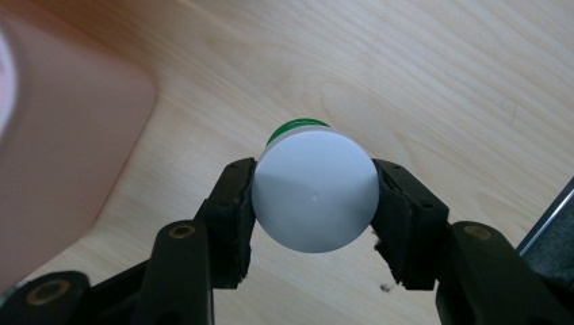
**Question:** Would you say the spot at x=140, y=77 lies more than 10 centimeters from where the camera is?
**Answer:** yes

**Question:** Can you estimate how far the worktop at pixel x=420, y=81 is from the round white cap at pixel x=314, y=197 in cm?
**Answer:** 17.3

**Question:** Which one is more in the foreground, the pink box wall at pixel x=61, y=156 or the round white cap at pixel x=314, y=197?
**Answer:** round white cap

**Question:** How much is the distance from the pink box wall at pixel x=61, y=156 to the spot at x=450, y=81 in cm?
**Answer:** 24.8

**Question:** distance camera the worktop at pixel x=420, y=81
I need it in cm.
**Answer:** 21.8

